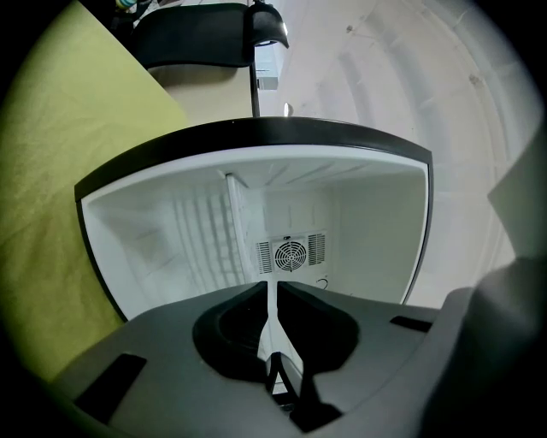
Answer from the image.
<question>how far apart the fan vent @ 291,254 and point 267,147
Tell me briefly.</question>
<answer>Straight line: 27.8 cm.</answer>
